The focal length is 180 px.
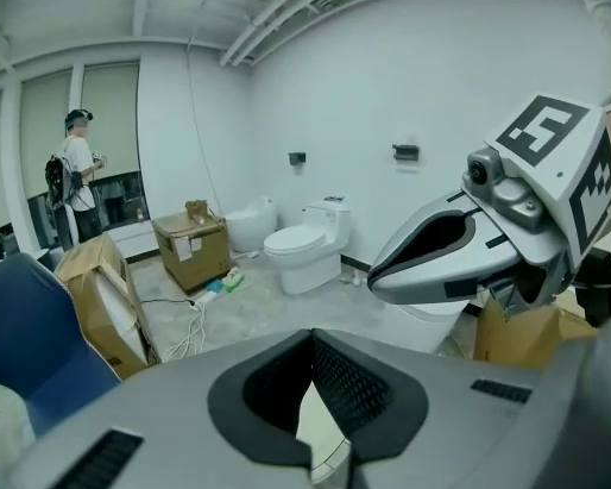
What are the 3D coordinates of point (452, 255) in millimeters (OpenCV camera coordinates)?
(95, 7, 98)

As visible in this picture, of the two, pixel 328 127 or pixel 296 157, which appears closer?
pixel 328 127

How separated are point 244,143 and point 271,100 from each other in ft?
2.52

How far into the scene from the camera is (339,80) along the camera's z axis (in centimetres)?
129.6

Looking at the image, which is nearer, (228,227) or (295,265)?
(295,265)

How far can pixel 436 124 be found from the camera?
36.92 inches

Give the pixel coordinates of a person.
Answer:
(75, 179)

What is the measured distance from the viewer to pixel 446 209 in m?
0.13

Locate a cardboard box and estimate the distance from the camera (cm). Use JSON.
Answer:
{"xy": [195, 248], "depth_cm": 133.4}

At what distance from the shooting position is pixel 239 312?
4.141 feet

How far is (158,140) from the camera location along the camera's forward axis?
1.71 meters

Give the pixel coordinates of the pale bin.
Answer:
(319, 421)

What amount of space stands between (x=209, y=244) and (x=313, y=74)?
1.97 m

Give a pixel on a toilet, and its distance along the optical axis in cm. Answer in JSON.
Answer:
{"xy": [306, 255], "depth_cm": 128.8}

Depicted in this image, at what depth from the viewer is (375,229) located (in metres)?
1.55

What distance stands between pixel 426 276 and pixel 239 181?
290.0cm

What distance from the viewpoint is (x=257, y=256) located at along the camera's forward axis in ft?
6.92

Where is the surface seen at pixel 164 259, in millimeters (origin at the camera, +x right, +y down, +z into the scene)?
(-1503, 169, 1652)

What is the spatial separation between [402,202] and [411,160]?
0.34 metres

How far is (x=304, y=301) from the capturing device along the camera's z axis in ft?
4.56

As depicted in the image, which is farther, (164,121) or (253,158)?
(253,158)
